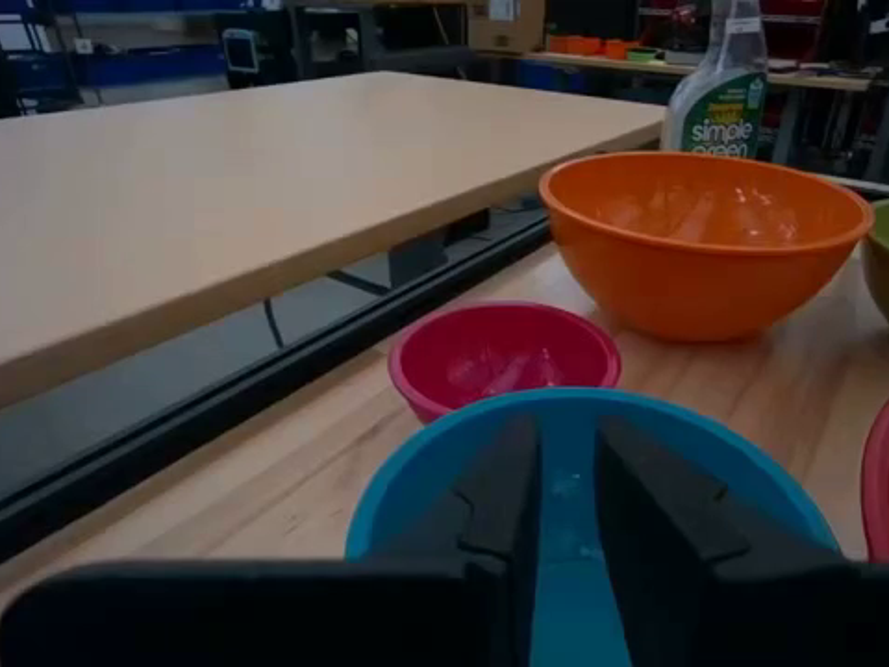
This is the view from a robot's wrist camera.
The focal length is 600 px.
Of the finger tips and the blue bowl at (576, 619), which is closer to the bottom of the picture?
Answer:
the blue bowl at (576, 619)
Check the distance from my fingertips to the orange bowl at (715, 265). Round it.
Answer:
0.26 metres
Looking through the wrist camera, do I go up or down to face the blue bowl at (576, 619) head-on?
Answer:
down
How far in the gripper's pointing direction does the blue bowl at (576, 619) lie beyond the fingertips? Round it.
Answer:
0.08 metres
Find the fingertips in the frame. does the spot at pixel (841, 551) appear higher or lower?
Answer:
lower
